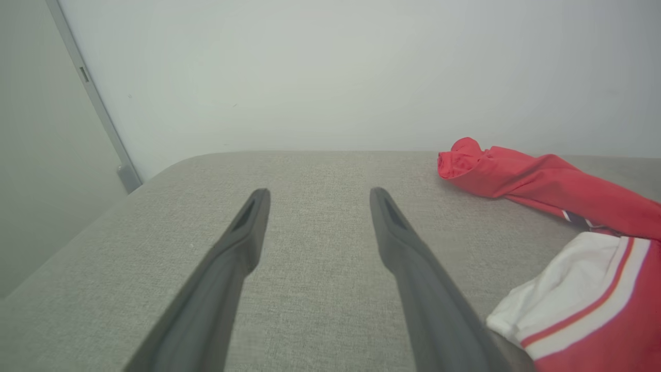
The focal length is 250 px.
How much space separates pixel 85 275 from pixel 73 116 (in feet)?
1.946

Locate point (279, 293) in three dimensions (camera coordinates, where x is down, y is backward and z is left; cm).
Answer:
(9.9, -21.7, 4.1)

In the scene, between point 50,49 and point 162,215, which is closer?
point 162,215

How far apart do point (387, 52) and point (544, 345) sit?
1.787 feet

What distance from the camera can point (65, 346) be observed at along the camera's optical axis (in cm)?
19.2

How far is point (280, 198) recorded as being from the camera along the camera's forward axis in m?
0.333

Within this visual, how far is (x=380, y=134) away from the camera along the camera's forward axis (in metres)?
0.638

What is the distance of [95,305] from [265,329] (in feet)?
0.548

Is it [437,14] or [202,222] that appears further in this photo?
[437,14]

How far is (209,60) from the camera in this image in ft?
1.970

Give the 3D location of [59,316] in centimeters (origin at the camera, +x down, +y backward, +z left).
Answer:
(12.6, -21.5, 24.3)

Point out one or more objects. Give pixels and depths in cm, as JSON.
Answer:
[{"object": "garment", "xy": [567, 191], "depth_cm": 25.0}, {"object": "pale wall", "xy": [331, 78], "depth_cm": 58.4}]

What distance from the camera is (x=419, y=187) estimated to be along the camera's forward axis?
33.3cm

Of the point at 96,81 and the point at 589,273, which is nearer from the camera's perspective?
the point at 589,273

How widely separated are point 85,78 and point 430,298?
0.924 meters

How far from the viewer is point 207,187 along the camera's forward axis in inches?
14.96

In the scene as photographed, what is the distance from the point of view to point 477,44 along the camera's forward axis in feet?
1.666

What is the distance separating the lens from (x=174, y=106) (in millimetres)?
676
